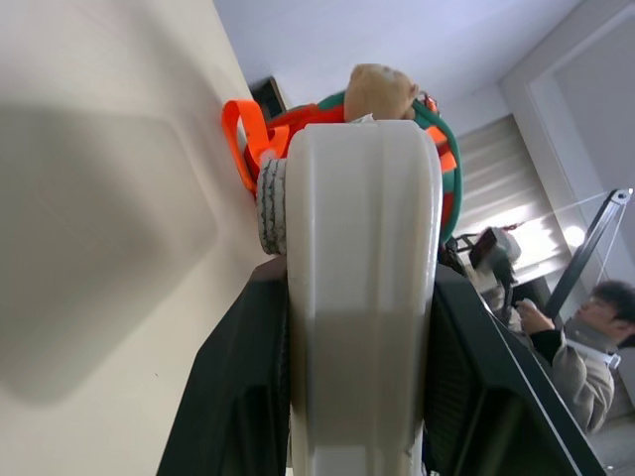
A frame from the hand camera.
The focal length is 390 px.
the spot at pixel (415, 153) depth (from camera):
6.8 cm.
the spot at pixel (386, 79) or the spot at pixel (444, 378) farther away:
The spot at pixel (386, 79).
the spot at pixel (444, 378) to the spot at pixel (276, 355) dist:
2.8 cm.
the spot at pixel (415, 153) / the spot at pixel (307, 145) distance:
1.9 cm.
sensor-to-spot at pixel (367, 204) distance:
6.7 cm.
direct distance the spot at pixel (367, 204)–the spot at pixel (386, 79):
40.5 cm.
